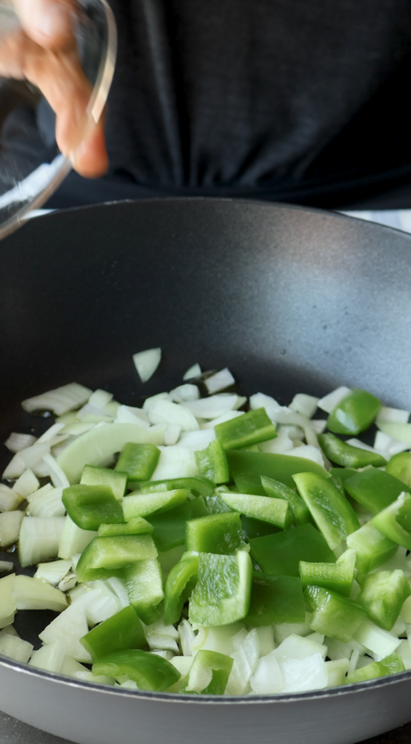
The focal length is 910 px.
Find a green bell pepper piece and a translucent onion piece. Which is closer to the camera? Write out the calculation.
Green bell pepper piece: at (271, 466), depth ≈ 42.0 cm
Translucent onion piece: at (59, 399), depth ≈ 47.7 cm
Depths: 42.0 < 47.7
Answer: green bell pepper piece
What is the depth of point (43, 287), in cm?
48.1
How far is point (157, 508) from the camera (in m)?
0.388
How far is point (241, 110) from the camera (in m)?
0.552
